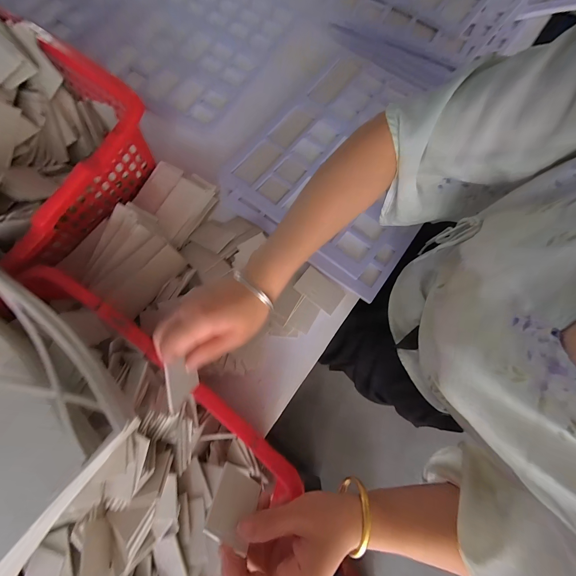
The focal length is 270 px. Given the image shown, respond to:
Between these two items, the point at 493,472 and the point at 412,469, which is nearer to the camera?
the point at 493,472

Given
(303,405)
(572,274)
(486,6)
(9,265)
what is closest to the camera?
(572,274)

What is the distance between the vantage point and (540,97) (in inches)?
7.32

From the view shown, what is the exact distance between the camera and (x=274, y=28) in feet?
2.222

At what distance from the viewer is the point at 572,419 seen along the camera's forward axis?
0.170m

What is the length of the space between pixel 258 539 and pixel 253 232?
0.425 meters

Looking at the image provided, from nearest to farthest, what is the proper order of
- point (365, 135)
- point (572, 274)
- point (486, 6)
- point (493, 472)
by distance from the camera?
point (572, 274)
point (365, 135)
point (493, 472)
point (486, 6)

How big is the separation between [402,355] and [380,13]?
755 millimetres

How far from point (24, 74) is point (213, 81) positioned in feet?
1.115

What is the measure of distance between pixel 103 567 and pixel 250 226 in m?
0.495

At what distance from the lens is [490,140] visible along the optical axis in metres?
0.212

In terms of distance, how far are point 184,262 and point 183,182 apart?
154 millimetres

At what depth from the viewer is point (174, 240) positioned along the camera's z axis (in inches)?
19.46

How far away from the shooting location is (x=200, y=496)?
1.015ft

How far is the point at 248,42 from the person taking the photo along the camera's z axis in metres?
0.657

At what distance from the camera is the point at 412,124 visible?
253 mm

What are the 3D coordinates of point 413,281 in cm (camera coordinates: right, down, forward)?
(20.9, -1.1, 44.5)

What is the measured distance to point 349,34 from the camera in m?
0.635

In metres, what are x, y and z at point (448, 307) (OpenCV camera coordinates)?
(0.177, 0.022, 0.297)

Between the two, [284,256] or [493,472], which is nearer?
[284,256]

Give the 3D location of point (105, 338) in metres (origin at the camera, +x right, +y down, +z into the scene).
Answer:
(-0.262, 0.073, 0.386)

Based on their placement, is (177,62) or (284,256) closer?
(284,256)

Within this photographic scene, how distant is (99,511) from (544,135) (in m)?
0.551
